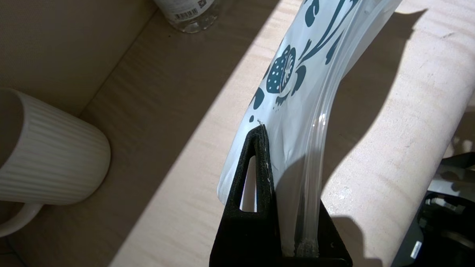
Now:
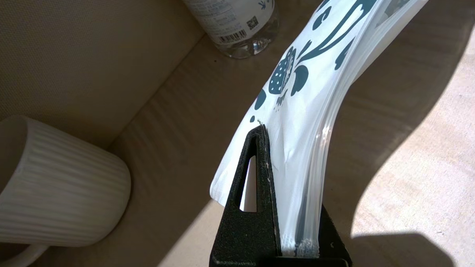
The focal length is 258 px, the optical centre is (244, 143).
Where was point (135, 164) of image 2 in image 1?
[109, 129]
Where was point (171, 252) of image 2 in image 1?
[160, 189]
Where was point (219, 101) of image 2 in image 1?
[179, 69]
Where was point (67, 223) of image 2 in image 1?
[64, 178]
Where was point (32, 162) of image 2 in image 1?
[34, 123]
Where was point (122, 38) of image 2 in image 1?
[83, 15]
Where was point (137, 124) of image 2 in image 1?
[103, 95]
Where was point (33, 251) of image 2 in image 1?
[29, 210]
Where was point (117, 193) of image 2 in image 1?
[101, 153]
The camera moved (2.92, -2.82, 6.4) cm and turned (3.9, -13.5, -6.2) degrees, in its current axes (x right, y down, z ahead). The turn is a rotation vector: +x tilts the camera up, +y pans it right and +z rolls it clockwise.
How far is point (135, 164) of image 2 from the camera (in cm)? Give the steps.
In image 1: (109, 129)
Lens distortion: small
Corrected for the turn = (109, 129) rotated by (-3.9, 13.5, 6.2) degrees = (180, 137)
Parallax in x = 180 - 135 = 45 px
Pixels from centre = 180 - 244 = -64 px
Depth = (focal length * move right - pixels from centre * move ahead) / parallax = (258 * 2.92 - (-64) * 6.4) / 45 = (753.36 - (-409.6)) / 45 = 1162.96 / 45 = 25.8 cm
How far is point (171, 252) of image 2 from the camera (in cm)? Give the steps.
In image 1: (160, 189)
Lens distortion: small
Corrected for the turn = (160, 189) rotated by (-3.9, 13.5, 6.2) degrees = (218, 199)
Parallax in y = 199 - 252 = -53 px
Pixels from centre = 199 - 143 = 56 px
Depth = (focal length * move down - pixels from centre * move ahead) / parallax = (258 * (-2.82) - 56 * 6.4) / (-53) = (-727.56 - 358.4) / (-53) = -1085.96 / (-53) = 20.5 cm
